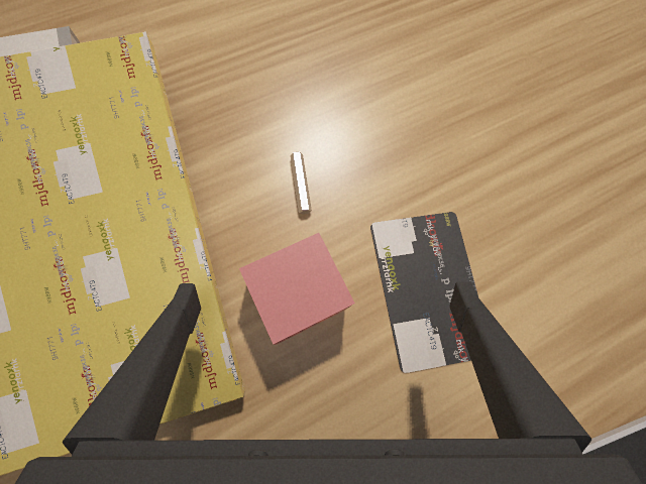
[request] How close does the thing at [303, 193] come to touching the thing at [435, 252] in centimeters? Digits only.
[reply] 3.6
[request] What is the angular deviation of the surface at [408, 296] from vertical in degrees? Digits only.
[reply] 90
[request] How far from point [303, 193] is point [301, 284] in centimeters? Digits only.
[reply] 6.5
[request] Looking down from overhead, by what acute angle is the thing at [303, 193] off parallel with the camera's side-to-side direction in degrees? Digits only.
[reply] 81
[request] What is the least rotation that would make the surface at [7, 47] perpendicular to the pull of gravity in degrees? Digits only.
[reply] 0
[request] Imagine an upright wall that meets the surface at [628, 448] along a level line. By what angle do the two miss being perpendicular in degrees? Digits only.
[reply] 0
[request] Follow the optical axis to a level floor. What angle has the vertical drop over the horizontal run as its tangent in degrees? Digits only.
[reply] 74
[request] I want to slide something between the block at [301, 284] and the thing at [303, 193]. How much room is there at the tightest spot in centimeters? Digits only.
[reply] 2.2
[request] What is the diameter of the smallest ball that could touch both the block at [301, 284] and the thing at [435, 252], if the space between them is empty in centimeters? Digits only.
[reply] 2.4
